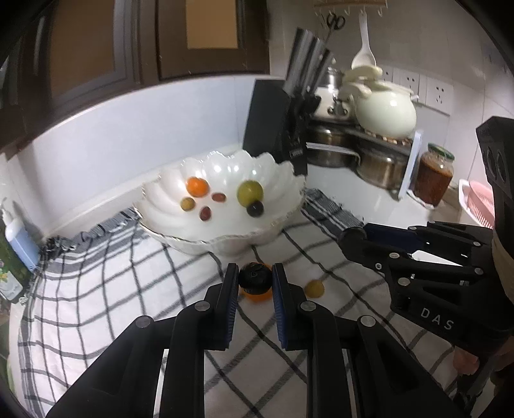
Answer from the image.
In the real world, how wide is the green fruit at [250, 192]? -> Around 1.9 inches
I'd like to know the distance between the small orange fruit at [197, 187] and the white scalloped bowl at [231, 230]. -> Around 4.9 inches
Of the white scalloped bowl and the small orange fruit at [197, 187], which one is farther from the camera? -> The small orange fruit
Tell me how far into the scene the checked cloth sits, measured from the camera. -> Around 9.6 inches
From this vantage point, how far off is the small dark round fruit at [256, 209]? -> Around 12.9 inches
